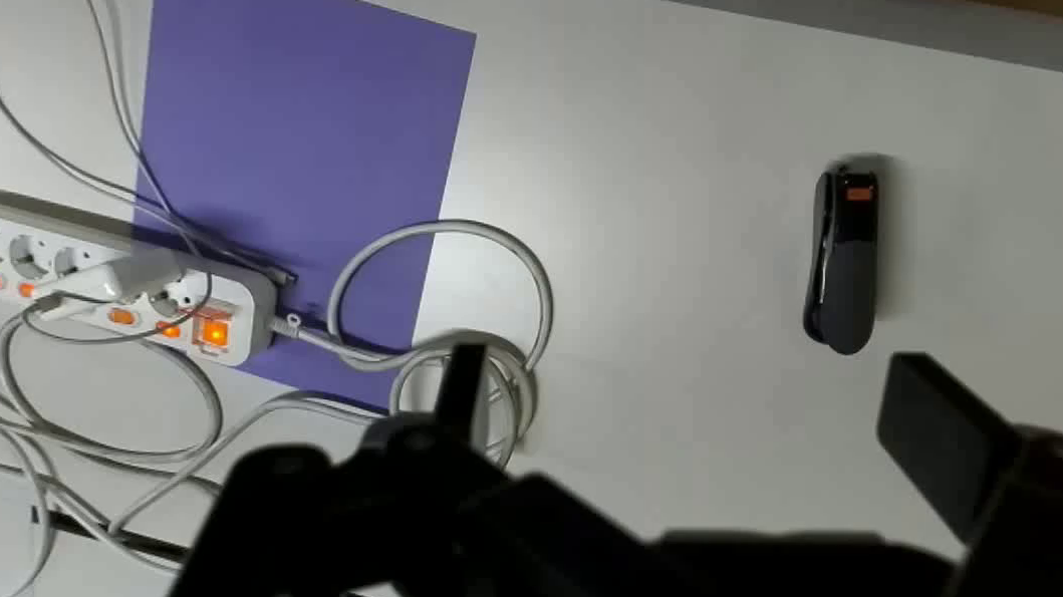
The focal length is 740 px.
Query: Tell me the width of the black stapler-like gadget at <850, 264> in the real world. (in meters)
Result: 0.043 m
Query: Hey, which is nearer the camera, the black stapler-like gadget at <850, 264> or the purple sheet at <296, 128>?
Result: the black stapler-like gadget
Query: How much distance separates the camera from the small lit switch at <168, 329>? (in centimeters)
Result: 61.2 cm
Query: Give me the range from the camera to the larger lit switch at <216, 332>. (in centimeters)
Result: 60.4 cm
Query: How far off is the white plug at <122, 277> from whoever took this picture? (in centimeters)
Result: 52.5 cm
